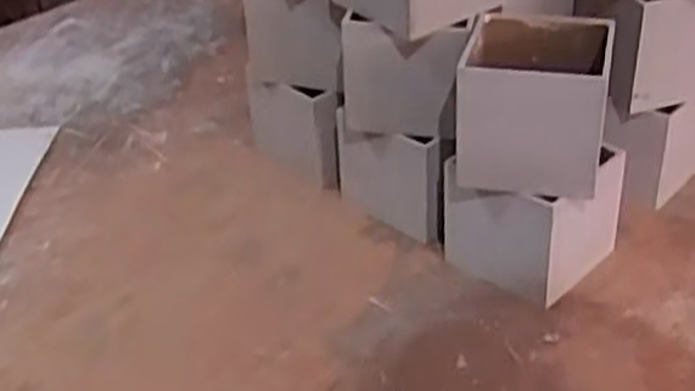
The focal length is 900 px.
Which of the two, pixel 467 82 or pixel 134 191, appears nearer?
pixel 467 82

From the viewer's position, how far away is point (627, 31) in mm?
778

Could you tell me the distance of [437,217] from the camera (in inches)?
33.38

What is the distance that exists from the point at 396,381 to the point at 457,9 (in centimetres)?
32.6

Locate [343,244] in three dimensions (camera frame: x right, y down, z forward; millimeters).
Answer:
(-3, 46, 851)

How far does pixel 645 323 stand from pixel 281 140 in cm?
39.1

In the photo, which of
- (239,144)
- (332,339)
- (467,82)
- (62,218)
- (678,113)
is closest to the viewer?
(467,82)

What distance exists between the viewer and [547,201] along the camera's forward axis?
714mm

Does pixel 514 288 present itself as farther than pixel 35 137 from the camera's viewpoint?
No

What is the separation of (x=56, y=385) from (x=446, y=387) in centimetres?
31.1

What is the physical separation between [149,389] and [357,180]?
27.6 centimetres

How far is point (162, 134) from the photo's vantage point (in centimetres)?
103.8

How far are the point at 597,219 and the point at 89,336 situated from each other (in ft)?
1.46

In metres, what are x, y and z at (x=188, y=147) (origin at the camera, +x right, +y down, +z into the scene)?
(-0.182, -0.054, 1.023)

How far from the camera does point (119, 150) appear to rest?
1.01 m

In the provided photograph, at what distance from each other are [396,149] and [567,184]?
17.4 centimetres

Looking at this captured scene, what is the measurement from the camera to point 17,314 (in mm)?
794

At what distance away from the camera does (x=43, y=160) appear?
1.01 metres

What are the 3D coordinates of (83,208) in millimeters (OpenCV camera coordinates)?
(-272, 14, 923)

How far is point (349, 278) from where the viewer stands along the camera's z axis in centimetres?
80.7

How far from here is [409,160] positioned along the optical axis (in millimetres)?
823

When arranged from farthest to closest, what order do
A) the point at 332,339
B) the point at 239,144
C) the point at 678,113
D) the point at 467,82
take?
the point at 239,144 > the point at 678,113 > the point at 332,339 > the point at 467,82

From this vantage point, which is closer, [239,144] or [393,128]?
[393,128]
